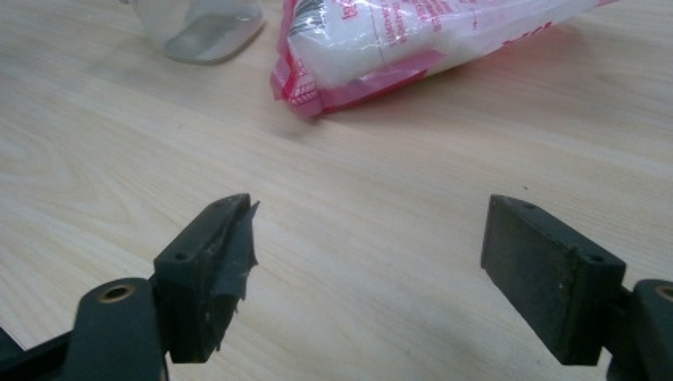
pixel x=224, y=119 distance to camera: 21 centimetres
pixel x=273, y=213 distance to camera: 16 centimetres
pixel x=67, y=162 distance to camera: 20 centimetres
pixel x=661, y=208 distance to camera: 14 centimetres
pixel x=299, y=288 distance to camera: 14 centimetres
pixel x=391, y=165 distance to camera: 17 centimetres
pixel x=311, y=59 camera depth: 18 centimetres
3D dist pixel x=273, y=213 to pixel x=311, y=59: 8 centimetres
